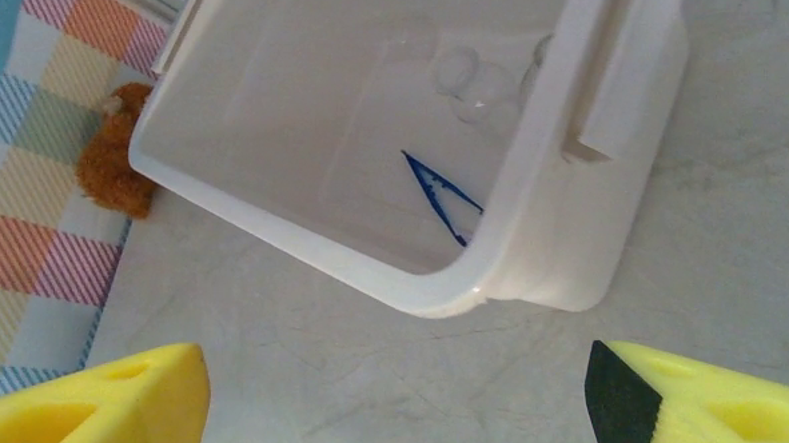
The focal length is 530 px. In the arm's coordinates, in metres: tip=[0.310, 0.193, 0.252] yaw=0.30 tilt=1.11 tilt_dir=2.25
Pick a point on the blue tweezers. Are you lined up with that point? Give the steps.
Blue tweezers: pixel (429, 179)
Going straight down, the gripper lands at: (685, 431)
Offset right in the picture ≈ -0.138 m
Offset up in the picture ≈ 0.185 m
Picture right, in the arm's axes = (cos(yaw), sin(yaw)) = (cos(0.30), sin(0.30)) = (0.955, 0.296)
Picture up, in the arm's axes = (-sin(yaw), cos(yaw)) = (-0.296, 0.955)
Move = offset right × picture right + offset up × picture up = -0.138 × (0.955, 0.296) + 0.185 × (-0.296, 0.955) = (-0.187, 0.136) m
Goal = tip + move = (0.310, 0.193) + (-0.187, 0.136) = (0.123, 0.329) m
Length of the move = √((-0.187)² + 0.136²) = 0.231 m
Lined up (within 0.02 m)? 0.231 ≥ 0.02, so no
